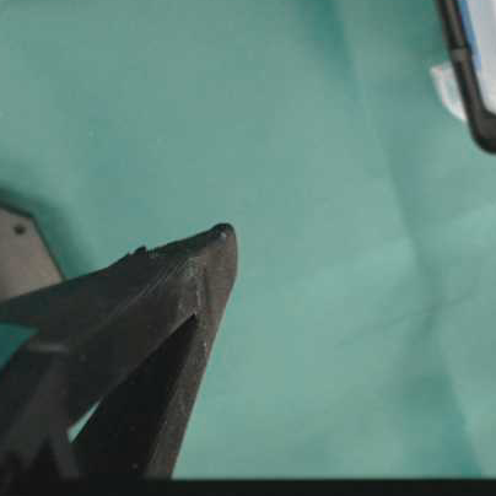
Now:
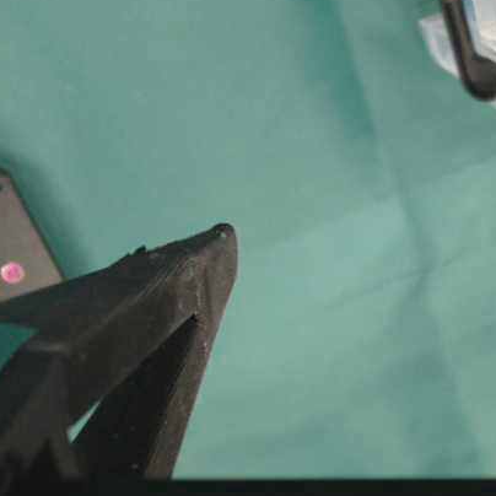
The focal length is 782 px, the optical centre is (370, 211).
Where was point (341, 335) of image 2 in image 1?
[351, 372]
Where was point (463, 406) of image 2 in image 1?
[470, 442]
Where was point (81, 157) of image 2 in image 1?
[101, 199]
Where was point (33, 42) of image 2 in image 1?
[58, 89]
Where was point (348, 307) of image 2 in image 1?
[357, 344]
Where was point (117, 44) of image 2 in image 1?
[138, 91]
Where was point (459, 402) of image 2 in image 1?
[466, 437]
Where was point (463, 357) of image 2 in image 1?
[470, 394]
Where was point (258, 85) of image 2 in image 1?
[273, 130]
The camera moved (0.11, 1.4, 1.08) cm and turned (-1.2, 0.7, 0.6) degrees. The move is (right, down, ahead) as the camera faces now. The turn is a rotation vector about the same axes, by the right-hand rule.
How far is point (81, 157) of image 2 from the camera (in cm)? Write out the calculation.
Match in image 1: (101, 199)
Lens distortion: small
With the camera's turn undone = (101, 199) rotated by (1.2, -0.7, -0.6) degrees = (90, 185)
Disparity in y = 185 − 157 = 28 px
Pixels from centre = 185 − 211 = -26 px
Depth = (focal length × move down − pixels from centre × move ahead) / disparity = (782 × 1.4 − (-26) × 1.08) / 28 = (1094.8 − (-28.08)) / 28 = 1122.88 / 28 = 40.1 cm
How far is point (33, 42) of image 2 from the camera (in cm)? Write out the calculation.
Match in image 1: (58, 89)
Lens distortion: small
With the camera's turn undone = (58, 89) rotated by (1.2, -0.7, -0.6) degrees = (44, 75)
Disparity in y = 75 − 42 = 33 px
Pixels from centre = 75 − 211 = -136 px
Depth = (focal length × move down − pixels from centre × move ahead) / disparity = (782 × 1.4 − (-136) × 1.08) / 33 = (1094.8 − (-146.88)) / 33 = 1241.68 / 33 = 37.6 cm
